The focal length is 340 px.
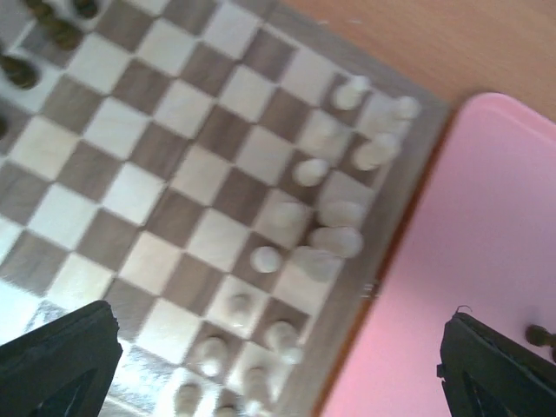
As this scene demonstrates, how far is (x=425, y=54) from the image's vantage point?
271 millimetres

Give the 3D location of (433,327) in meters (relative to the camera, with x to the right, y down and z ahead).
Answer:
(0.115, 0.089, 0.250)

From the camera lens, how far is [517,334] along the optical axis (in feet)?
0.85

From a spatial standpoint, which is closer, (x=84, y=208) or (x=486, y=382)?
(x=486, y=382)

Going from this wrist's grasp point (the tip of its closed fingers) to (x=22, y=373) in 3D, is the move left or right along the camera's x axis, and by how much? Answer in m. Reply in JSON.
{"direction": "left", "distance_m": 0.047}

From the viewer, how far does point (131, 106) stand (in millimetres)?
210

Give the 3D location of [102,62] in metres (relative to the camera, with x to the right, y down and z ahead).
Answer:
(-0.110, -0.091, 0.211)

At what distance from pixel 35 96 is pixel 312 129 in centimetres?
17.2

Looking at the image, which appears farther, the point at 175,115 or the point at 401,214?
the point at 401,214

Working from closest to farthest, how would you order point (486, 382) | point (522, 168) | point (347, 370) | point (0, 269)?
1. point (486, 382)
2. point (0, 269)
3. point (347, 370)
4. point (522, 168)

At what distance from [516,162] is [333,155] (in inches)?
6.39

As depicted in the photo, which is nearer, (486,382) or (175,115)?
(486,382)

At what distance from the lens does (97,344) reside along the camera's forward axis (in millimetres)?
83

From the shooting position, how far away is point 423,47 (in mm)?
272

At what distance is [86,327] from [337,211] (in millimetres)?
161

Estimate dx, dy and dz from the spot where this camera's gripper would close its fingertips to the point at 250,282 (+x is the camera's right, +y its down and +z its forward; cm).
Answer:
(-1.8, 1.3, 11.7)

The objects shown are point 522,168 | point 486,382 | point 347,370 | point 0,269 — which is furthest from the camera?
point 522,168

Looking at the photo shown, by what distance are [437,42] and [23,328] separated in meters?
0.35

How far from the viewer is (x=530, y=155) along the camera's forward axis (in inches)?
10.82

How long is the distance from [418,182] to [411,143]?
32 mm

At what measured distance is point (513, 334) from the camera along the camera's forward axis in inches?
10.19

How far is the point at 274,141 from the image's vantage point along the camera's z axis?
0.22 meters

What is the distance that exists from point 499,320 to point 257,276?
0.19 m

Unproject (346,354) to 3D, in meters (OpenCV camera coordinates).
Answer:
(0.046, 0.099, 0.229)

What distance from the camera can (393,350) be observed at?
0.24 m

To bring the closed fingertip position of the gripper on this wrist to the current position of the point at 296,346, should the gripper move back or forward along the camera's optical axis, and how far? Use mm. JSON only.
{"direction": "forward", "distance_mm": 86}

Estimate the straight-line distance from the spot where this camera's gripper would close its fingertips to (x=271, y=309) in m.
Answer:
0.12
